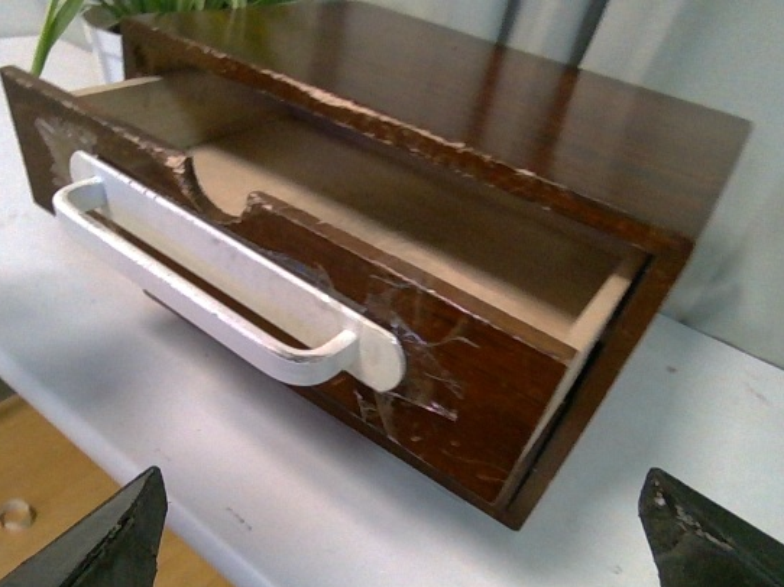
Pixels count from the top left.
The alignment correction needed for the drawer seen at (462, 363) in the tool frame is 1.3 in to the right and 1.4 in down.
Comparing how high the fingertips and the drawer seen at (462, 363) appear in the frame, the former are lower.
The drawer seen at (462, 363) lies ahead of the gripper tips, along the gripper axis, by 3.9 in.
